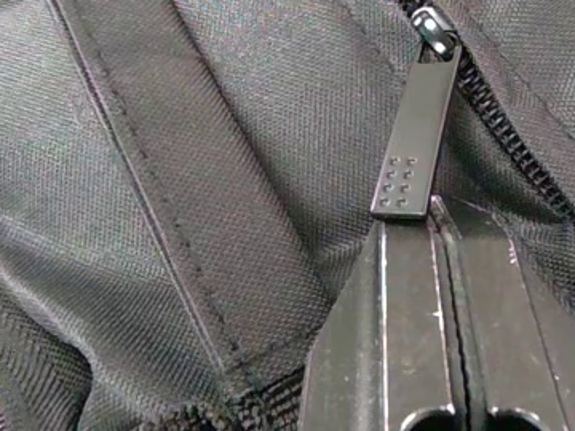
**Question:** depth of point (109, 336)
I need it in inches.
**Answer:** 4.0 inches.

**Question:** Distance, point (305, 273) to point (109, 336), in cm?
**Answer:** 3.1 centimeters.

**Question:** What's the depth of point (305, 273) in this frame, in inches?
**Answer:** 3.8 inches.

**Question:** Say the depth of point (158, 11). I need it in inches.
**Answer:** 4.8 inches.

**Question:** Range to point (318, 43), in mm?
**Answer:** 109 millimeters.

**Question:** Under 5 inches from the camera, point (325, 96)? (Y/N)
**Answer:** Y.

